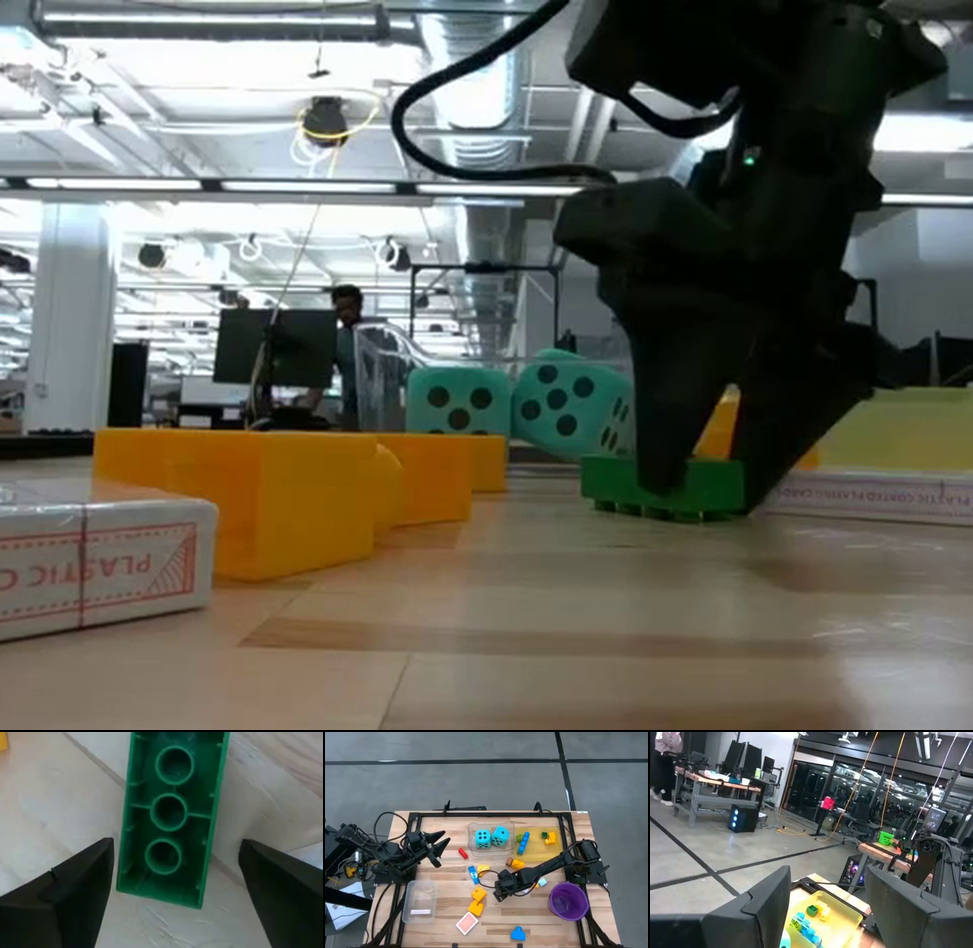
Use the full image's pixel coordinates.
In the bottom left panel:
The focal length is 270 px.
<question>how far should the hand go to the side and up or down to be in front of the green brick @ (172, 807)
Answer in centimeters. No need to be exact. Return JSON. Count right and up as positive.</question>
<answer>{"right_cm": 0, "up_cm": 2}</answer>
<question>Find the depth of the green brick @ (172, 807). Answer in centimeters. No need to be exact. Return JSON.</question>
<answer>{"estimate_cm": 10}</answer>
